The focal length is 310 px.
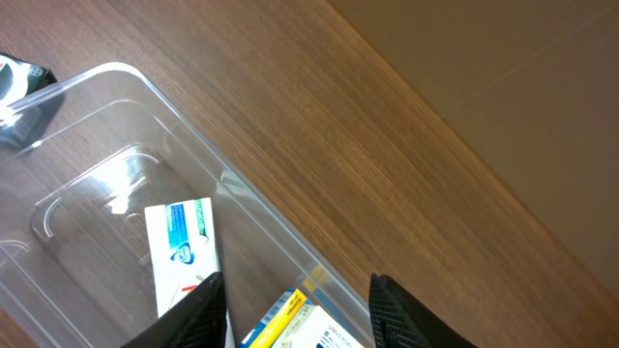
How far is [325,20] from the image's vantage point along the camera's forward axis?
434 mm

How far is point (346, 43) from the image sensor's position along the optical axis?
0.43 m

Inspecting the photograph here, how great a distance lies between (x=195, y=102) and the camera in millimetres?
328

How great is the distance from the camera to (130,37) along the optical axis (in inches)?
12.98

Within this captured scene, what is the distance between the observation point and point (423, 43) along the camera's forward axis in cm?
38.9

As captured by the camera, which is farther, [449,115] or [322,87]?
[449,115]

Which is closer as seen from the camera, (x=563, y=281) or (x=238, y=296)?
(x=238, y=296)

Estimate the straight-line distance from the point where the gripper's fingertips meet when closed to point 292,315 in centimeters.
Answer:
18.0

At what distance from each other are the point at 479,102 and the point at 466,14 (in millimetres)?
108

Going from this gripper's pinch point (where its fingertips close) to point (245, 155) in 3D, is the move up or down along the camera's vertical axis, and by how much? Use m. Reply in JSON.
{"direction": "up", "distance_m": 0.053}

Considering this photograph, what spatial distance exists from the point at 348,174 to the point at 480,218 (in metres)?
0.19

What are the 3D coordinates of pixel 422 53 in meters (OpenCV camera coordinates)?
(0.148, -0.152, 0.399)

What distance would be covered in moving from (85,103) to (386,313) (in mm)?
230

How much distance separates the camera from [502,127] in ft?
1.27

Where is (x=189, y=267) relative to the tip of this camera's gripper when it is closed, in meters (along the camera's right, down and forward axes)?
(-0.091, 0.038, 0.147)

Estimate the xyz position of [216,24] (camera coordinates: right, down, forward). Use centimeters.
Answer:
(-10.8, -17.6, 37.1)

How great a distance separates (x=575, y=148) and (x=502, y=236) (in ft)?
0.43

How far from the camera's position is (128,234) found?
26.4 centimetres

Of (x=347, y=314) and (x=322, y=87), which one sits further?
(x=322, y=87)

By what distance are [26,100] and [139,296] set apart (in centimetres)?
16.1

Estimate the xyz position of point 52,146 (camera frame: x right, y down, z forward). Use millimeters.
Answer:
(-220, -23, 269)

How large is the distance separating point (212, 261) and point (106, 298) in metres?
0.09

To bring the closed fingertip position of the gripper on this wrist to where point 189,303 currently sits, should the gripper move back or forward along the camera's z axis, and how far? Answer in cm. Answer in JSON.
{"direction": "back", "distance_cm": 2.4}

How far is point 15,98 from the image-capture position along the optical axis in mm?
247

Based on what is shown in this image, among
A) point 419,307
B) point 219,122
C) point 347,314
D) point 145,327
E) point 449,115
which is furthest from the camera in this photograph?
point 449,115

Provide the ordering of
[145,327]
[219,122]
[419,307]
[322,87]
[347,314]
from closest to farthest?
[419,307] → [347,314] → [145,327] → [219,122] → [322,87]

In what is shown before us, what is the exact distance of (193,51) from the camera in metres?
0.35
